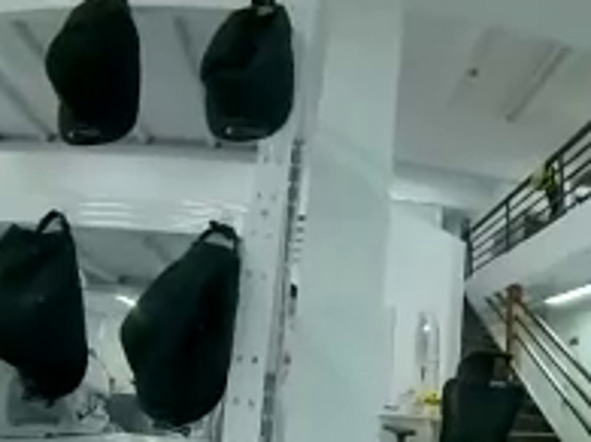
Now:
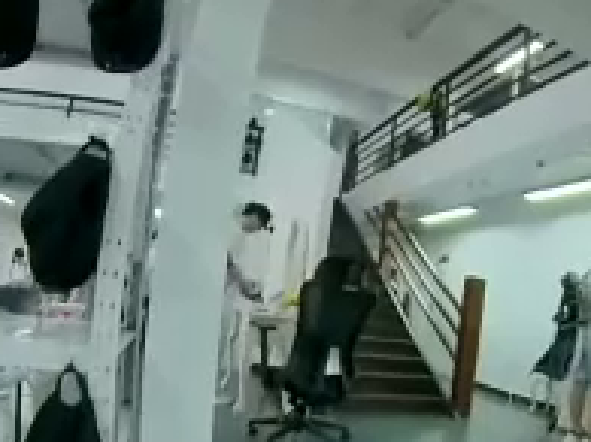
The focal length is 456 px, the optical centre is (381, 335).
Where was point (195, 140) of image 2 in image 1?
[331, 233]
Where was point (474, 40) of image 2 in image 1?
[579, 113]
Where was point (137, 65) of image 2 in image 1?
[265, 130]
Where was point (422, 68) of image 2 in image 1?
[528, 148]
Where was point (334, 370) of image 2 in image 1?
out of view
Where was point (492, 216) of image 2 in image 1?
out of view
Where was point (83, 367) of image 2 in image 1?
out of view
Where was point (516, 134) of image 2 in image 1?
out of view
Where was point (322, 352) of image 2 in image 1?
out of view
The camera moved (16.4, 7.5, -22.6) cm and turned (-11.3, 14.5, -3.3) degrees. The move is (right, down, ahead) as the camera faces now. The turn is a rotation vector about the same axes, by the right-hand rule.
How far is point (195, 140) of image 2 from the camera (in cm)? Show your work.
Match in image 1: (331, 233)
Lens distortion: too large to triangulate
Depth ≈ 121.5 cm
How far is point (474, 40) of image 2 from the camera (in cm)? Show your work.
Match in image 1: (579, 113)
Lens distortion: too large to triangulate
Depth ≈ 510.6 cm
